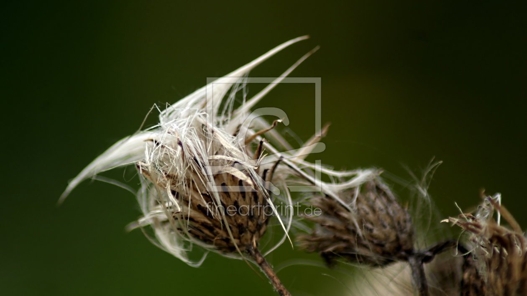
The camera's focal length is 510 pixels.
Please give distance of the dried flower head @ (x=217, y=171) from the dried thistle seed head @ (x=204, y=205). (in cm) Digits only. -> 0.5
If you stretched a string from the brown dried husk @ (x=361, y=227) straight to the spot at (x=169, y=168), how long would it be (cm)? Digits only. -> 2.7
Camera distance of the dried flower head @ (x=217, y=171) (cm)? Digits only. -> 6.7
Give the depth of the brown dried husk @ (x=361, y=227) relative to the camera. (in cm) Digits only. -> 7.0
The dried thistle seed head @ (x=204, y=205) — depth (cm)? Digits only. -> 6.7
